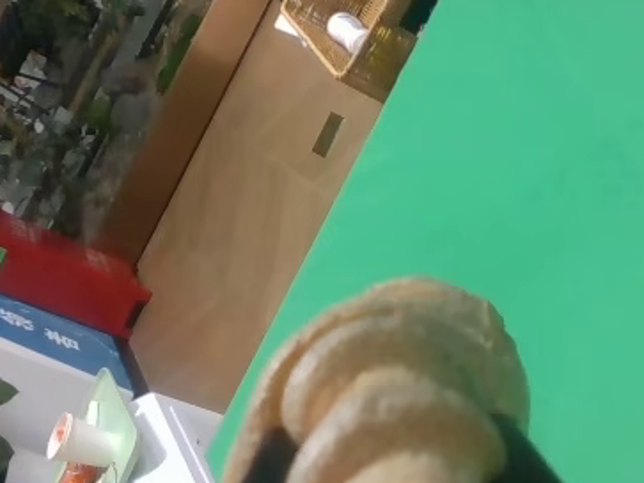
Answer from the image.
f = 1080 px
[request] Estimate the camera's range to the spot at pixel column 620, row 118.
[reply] roughly 21.1 inches
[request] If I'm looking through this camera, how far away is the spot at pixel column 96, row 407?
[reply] roughly 72.5 inches
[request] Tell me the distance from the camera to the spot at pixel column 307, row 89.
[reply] roughly 137.5 inches
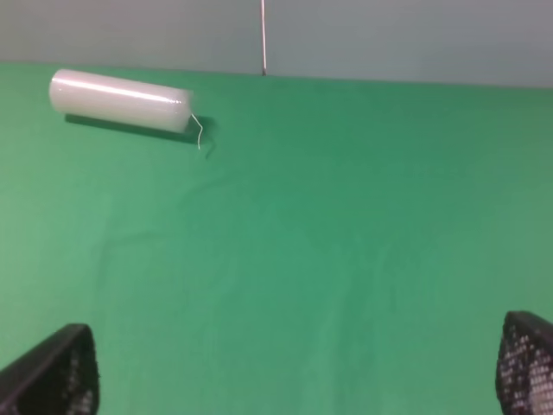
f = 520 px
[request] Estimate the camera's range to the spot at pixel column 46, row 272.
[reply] roughly 18.2 inches
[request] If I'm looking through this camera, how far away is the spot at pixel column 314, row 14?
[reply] roughly 25.1 inches
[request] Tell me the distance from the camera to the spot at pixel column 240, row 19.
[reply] roughly 25.3 inches
